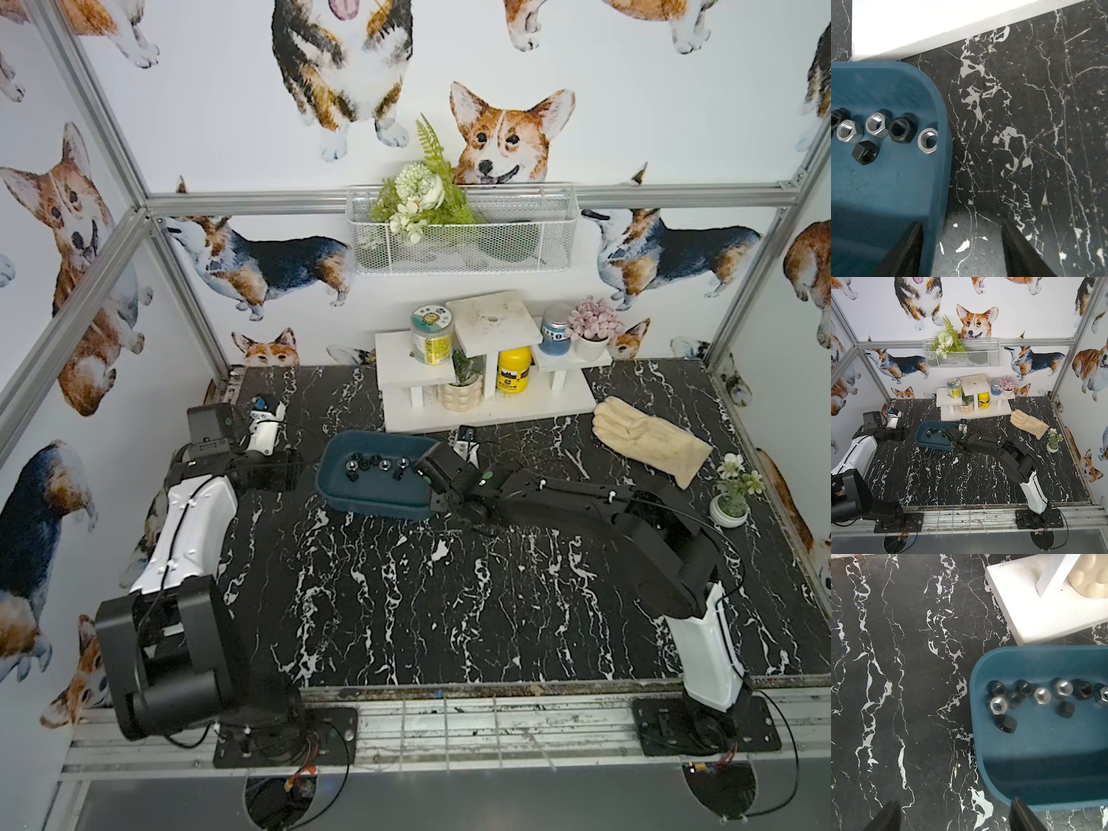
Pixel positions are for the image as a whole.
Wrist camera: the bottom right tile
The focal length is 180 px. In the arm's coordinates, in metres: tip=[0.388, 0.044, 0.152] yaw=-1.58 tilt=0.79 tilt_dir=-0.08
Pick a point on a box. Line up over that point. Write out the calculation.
Box: at (1068, 752)
Spot straight below the gripper: (949, 786)
Gap right in the picture ≈ 0.163 m
Gap up in the picture ≈ 0.039 m
Picture right, in the arm's axes = (cos(yaw), sin(yaw)) = (cos(-1.58), sin(-1.58)) = (-0.009, -1.000)
Picture up, in the arm's axes = (-sin(yaw), cos(yaw)) = (1.000, -0.009)
Move = gap right × picture right + gap up × picture up = 0.163 × (-0.009, -1.000) + 0.039 × (1.000, -0.009) = (0.038, -0.163) m
Goal = tip + move = (0.388, 0.044) + (0.038, -0.163) = (0.426, -0.119) m
Length of the move = √(0.038² + (-0.163)²) = 0.167 m
Lined up before the move (within 0.02 m)? 0.167 ≥ 0.02, so no
